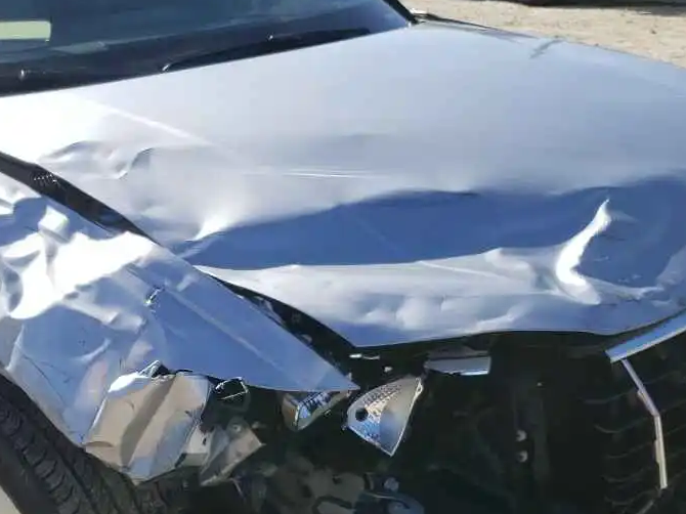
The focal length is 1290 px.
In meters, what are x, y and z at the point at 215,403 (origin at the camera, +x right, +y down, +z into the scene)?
(-0.20, 0.23, 2.03)

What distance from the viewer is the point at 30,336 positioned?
2.05 metres

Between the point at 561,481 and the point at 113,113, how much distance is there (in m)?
1.08

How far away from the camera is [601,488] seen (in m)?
2.18

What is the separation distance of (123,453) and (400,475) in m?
0.50

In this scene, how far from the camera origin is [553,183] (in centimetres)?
237

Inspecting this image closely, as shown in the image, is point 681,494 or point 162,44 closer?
point 681,494

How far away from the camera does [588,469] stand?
218 centimetres

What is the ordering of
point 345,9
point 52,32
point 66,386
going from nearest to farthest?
1. point 66,386
2. point 52,32
3. point 345,9

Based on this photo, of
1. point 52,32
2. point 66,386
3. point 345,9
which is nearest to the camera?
point 66,386

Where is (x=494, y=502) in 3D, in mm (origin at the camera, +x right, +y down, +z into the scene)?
(252, 413, 2190)

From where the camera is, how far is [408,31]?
3447mm

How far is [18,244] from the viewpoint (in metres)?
2.15

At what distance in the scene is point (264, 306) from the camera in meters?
2.03

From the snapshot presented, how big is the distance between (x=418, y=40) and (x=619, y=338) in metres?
1.33

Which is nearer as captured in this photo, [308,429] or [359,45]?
[308,429]

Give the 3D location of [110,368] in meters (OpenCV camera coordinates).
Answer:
(-0.36, 0.17, 1.97)

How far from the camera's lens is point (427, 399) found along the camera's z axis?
227 cm

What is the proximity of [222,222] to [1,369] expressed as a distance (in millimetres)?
444

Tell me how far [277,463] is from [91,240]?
49 centimetres

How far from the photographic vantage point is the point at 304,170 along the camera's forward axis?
2.31 metres

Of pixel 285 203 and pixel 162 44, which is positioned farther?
pixel 162 44

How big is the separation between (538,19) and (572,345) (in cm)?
1093
